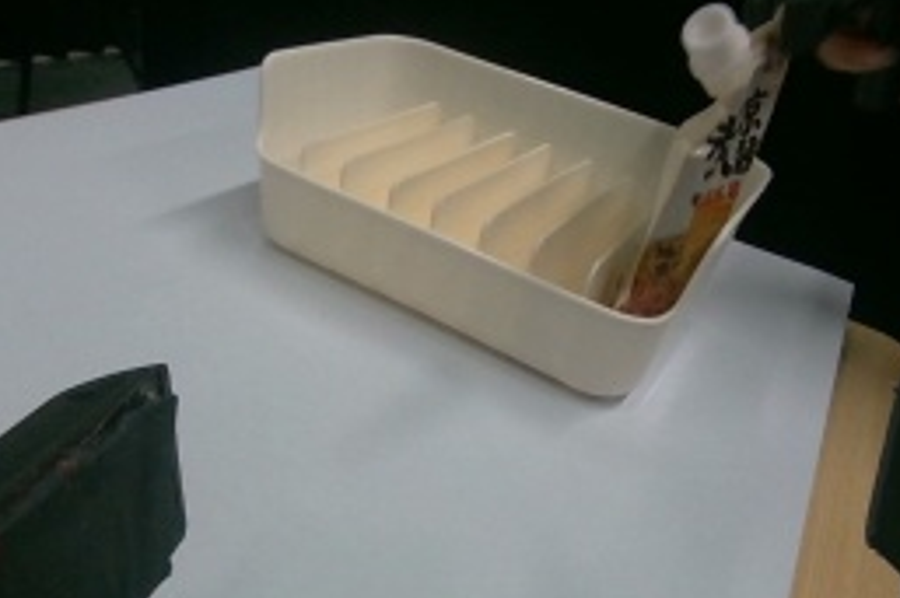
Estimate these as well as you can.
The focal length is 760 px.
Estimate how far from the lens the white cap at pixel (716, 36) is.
About 29.0 centimeters
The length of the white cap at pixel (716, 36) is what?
About 3.4 centimeters
